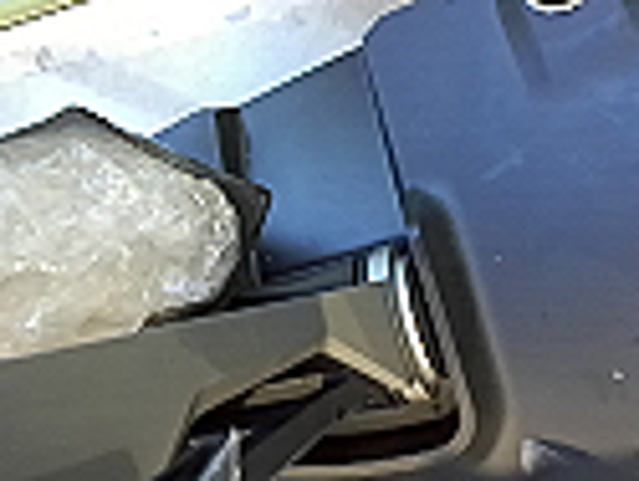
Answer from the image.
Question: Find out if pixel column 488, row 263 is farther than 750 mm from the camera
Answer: no

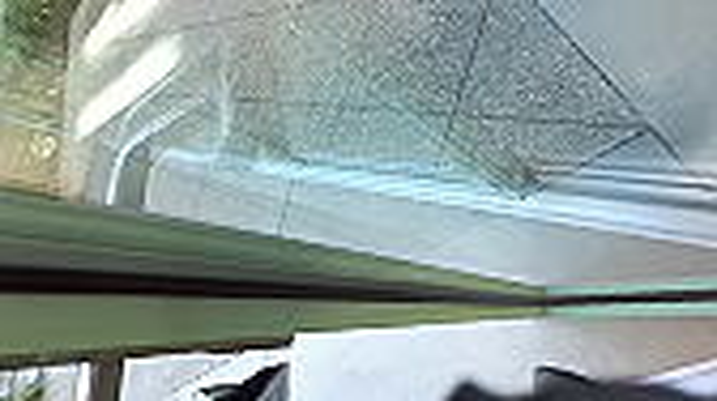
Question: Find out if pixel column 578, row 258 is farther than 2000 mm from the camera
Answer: no

